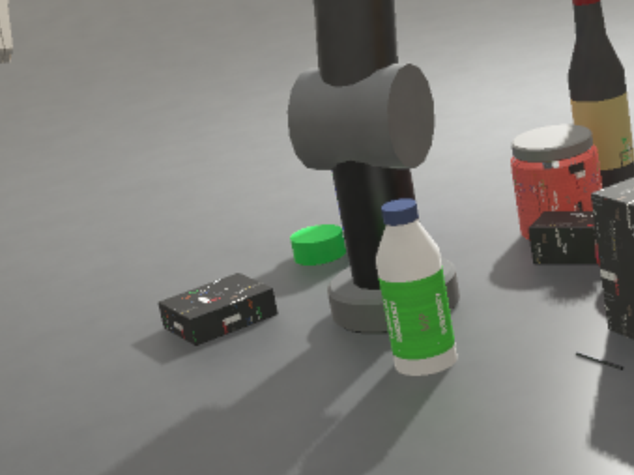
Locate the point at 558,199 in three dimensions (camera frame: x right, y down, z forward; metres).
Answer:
(0.240, -0.038, 1.573)

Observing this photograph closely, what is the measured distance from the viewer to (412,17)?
2.80 m

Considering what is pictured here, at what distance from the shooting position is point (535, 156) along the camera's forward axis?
1569mm

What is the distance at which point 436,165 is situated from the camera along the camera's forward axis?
193.4 centimetres

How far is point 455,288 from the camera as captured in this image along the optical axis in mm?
1485

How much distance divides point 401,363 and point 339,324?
0.448ft

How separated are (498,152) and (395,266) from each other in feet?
2.11

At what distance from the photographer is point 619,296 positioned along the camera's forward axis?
4.403 feet

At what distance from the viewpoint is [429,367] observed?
1.36 meters

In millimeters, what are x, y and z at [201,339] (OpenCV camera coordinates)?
(-110, 97, 1520)

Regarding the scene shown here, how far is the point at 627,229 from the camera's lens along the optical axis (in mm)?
1302

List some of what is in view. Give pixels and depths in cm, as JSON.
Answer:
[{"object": "jar", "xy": [554, 172], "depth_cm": 156.5}, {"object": "bottle", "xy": [599, 88], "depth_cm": 163.9}]

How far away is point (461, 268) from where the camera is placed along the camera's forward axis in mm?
1585
